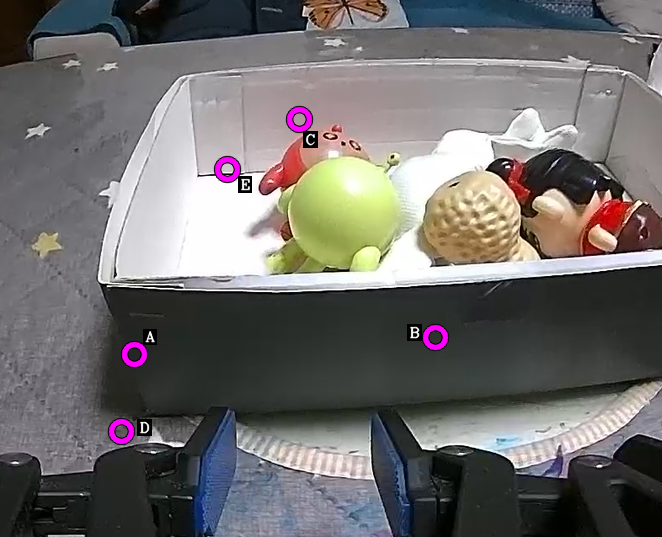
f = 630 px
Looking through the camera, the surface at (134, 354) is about 21.3 cm away.
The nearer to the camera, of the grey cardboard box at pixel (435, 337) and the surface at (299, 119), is the grey cardboard box at pixel (435, 337).
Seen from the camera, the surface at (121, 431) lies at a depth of 23.1 cm.
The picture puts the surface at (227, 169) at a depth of 36.7 cm.
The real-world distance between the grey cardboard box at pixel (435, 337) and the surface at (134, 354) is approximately 10.5 cm.
